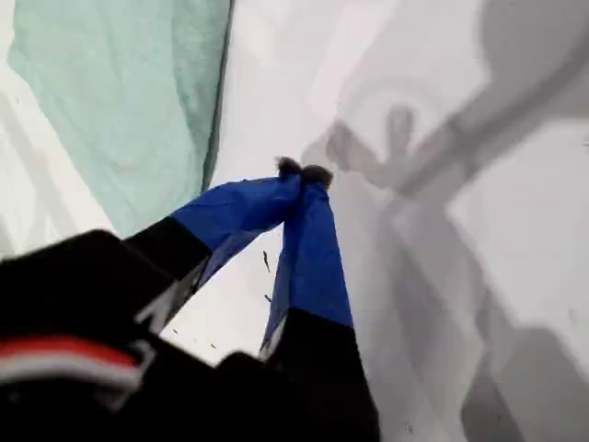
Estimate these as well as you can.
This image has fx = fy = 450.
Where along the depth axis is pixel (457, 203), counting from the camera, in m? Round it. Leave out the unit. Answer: 0.16
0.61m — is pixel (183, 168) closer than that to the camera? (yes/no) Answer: Yes
